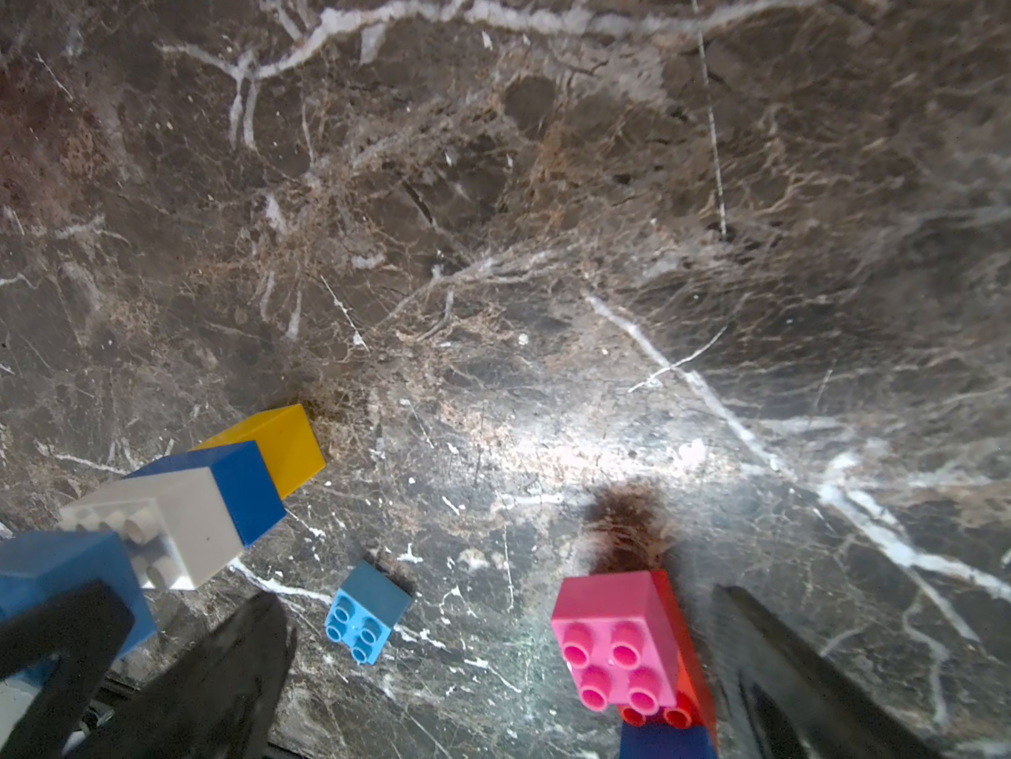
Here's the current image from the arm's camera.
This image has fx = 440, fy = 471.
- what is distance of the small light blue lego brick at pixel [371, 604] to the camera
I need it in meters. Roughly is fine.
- Around 0.21 meters.
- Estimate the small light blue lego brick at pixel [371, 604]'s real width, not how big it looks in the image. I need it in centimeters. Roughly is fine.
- Around 3 centimeters.
